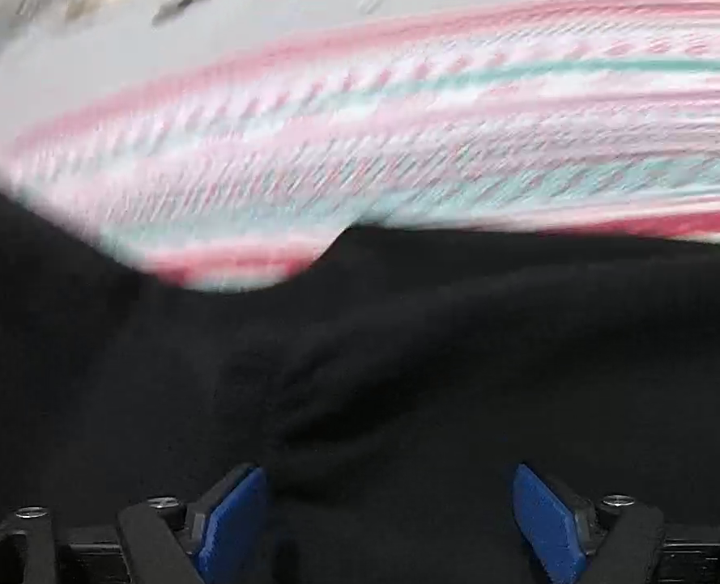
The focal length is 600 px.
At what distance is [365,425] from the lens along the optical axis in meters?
0.17

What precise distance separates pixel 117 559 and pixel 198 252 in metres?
0.27

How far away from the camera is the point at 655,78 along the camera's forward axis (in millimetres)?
325

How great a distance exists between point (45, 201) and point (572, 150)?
42.4cm

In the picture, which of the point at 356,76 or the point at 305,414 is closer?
the point at 305,414

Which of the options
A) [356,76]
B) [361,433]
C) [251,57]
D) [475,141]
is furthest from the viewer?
[251,57]

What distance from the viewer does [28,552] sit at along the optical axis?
0.07m

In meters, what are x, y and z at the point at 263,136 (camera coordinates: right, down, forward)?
(-0.068, -0.109, 0.409)

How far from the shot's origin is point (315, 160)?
36.2 centimetres

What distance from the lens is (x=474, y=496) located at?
0.15 m

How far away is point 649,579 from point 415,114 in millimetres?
335

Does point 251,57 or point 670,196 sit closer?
point 670,196

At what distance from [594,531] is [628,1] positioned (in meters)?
0.47

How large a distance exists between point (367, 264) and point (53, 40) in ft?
4.17

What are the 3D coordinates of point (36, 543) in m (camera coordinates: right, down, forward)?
(-0.047, 0.036, 0.073)

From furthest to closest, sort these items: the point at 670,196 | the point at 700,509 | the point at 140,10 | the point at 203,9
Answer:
the point at 140,10, the point at 203,9, the point at 670,196, the point at 700,509

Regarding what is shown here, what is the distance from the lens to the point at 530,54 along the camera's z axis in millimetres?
385

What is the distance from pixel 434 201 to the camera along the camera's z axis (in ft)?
0.99

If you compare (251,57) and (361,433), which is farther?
(251,57)

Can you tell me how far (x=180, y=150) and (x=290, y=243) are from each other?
18.3cm

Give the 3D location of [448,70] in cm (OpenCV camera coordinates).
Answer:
(6.0, -15.4, 39.7)

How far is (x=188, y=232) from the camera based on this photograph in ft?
1.16

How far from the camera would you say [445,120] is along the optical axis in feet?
1.15
